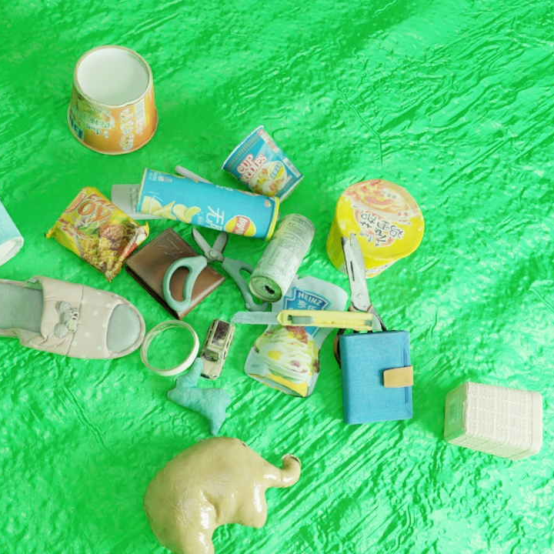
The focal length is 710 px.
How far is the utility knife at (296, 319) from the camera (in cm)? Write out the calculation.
Edges: (233, 315), (379, 323)
Actual size parallel to the image plane ≈ 21.4 cm
Size in pixels = sqrt((379 - 233)^2 + (323 - 315)^2) = 146 px
Distance = focal length * actual size / size in pixels = 710 * 21.4 / 146 = 104.1 cm
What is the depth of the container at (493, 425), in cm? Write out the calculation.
Edges: (444, 422), (542, 422)
Actual size parallel to the image plane ≈ 14.3 cm
Size in pixels = 542 - 444 = 98 px
Distance = focal length * actual size / size in pixels = 710 * 14.3 / 98 = 103.6 cm
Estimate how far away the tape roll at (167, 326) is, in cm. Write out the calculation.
Edges: (140, 347), (199, 347)
Actual size parallel to the image plane ≈ 8.5 cm
Size in pixels = 199 - 140 = 59 px
Distance = focal length * actual size / size in pixels = 710 * 8.5 / 59 = 102.3 cm
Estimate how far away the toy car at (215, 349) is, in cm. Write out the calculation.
Edges: (224, 320), (206, 378)
Actual size parallel to the image plane ≈ 8.9 cm
Size in pixels = sqrt((224 - 206)^2 + (378 - 320)^2) = 61 px
Distance = focal length * actual size / size in pixels = 710 * 8.9 / 61 = 103.6 cm
